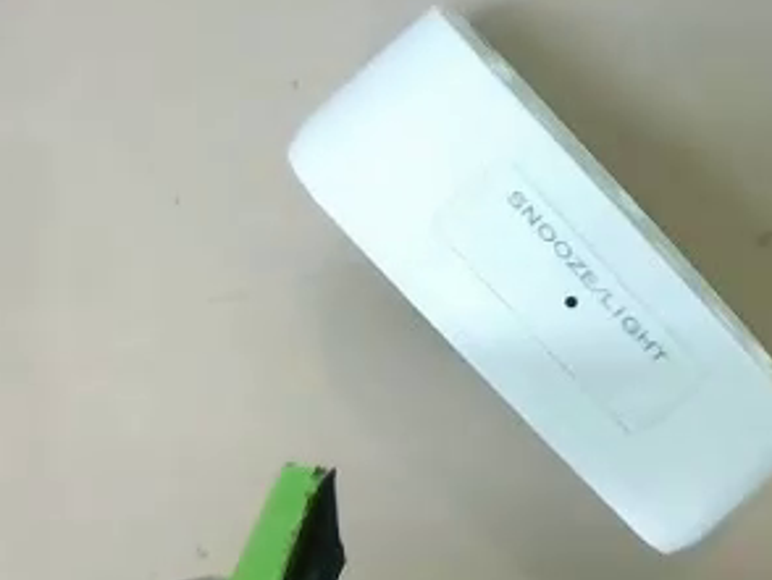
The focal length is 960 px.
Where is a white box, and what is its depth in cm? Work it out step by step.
Pixel: (547, 316)
Edges: (356, 73), (750, 495)
Apparent span = √((750 - 356)² + (495 - 73)²) = 577 px
Real span ≈ 12.3 cm
Distance = focal length × real span / apparent span = 960 × 12.3 / 577 = 20.5 cm
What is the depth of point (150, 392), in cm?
28.7
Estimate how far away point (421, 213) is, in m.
0.193
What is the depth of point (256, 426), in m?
0.282
